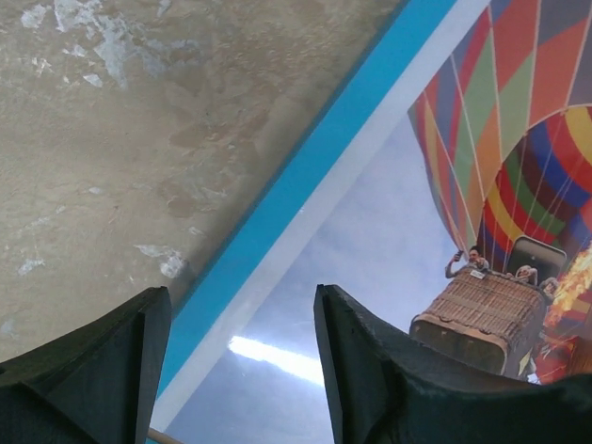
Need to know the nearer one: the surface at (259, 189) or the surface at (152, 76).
Between the surface at (259, 189) and the surface at (152, 76), the one that comes first in depth is the surface at (152, 76).
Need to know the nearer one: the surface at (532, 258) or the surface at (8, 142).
Between the surface at (532, 258) and the surface at (8, 142), the one that comes first in depth is the surface at (8, 142).
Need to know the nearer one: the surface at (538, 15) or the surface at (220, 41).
Between the surface at (538, 15) and the surface at (220, 41), the one that comes first in depth is the surface at (220, 41).
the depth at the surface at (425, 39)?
From the look of it, the surface at (425, 39) is 229mm from the camera.
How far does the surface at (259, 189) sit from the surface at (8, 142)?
The actual distance between the surface at (8, 142) and the surface at (259, 189) is close to 124mm.
